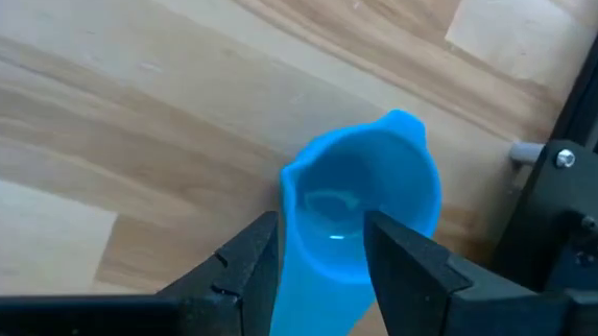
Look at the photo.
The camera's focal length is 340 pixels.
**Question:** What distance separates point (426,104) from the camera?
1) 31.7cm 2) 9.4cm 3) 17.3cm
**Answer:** 3

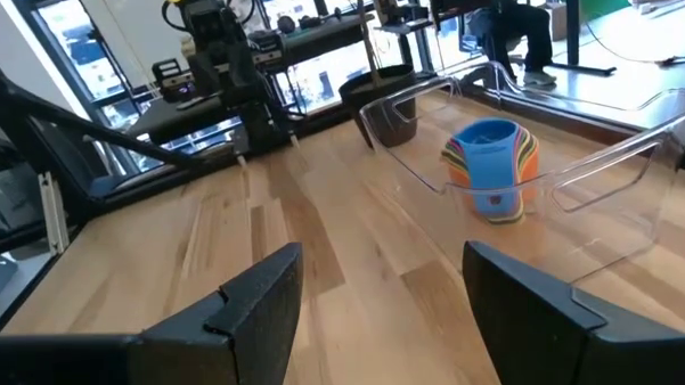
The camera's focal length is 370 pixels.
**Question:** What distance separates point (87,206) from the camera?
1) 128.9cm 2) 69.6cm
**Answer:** 2

